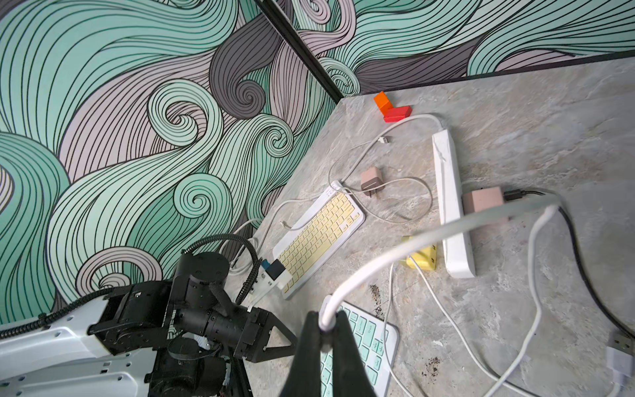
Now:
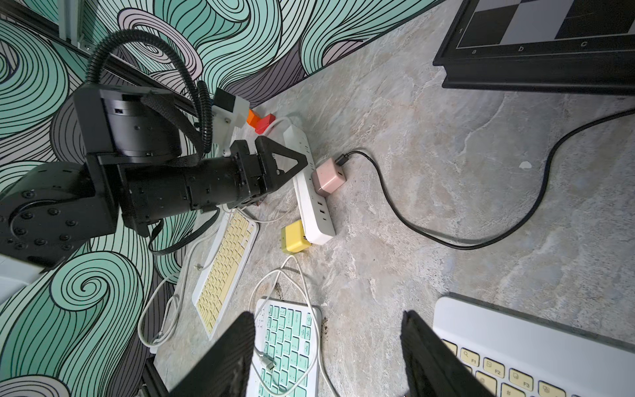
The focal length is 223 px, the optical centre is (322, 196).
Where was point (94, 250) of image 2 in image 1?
[209, 173]
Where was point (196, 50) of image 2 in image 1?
[357, 17]
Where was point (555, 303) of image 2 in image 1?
out of view
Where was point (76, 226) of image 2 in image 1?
moved
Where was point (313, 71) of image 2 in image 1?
[478, 74]
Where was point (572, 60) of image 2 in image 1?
out of view
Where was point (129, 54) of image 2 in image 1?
[289, 7]
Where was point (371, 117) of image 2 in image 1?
[573, 158]
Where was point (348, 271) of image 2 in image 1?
[486, 326]
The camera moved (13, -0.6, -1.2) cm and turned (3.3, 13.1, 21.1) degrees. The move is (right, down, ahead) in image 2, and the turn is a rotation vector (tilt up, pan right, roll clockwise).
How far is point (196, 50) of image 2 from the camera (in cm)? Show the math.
Match in image 1: (357, 17)
Lens distortion: small, but non-square pixels can throw off triangulation
Depth by eye: about 54.6 cm
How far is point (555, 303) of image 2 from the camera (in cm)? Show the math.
Match in image 1: out of view, so can't triangulate
Depth by eye: about 17.6 cm
